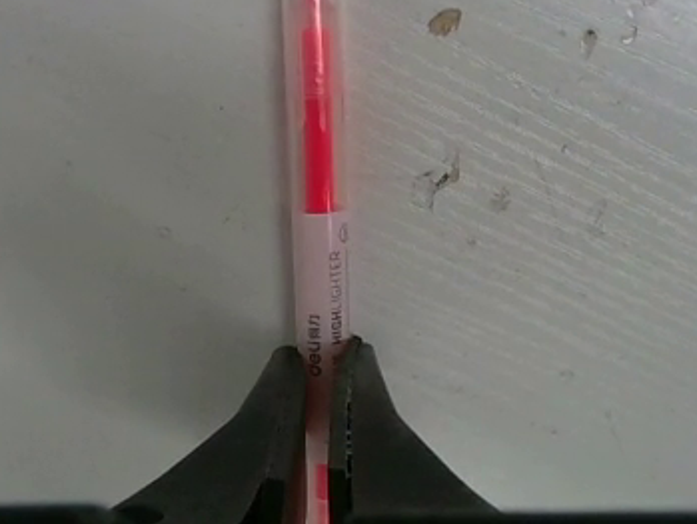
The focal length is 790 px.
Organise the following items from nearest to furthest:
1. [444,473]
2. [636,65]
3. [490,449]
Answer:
[444,473] → [636,65] → [490,449]

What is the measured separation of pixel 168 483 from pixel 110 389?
0.076 metres

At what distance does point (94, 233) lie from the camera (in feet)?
0.481

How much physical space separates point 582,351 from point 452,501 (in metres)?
0.080

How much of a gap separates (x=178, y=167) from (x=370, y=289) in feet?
0.135

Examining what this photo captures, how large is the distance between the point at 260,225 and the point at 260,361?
0.027 metres

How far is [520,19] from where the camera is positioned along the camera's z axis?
0.434ft

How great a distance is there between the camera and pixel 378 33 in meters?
0.134

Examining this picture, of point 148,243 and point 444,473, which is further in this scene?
point 148,243

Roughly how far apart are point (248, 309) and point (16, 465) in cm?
6.0

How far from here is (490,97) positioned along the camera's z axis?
13.6 cm

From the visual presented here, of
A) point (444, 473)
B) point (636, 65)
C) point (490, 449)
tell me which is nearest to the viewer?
point (444, 473)

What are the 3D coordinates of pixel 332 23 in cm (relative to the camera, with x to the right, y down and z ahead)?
(-0.3, -4.0, 13.4)

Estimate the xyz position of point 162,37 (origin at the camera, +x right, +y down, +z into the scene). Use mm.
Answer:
(-32, -39, 136)

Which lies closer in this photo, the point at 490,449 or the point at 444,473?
the point at 444,473

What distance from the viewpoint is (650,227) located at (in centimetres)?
14.1

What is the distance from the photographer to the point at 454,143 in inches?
5.46

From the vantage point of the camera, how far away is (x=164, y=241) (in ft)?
0.480

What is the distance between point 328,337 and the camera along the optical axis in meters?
0.146

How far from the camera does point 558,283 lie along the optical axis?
14.5 cm

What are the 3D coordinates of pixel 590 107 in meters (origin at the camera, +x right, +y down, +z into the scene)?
(0.042, -0.027, 0.136)

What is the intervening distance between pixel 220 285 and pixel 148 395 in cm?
2.8

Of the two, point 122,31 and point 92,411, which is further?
point 92,411
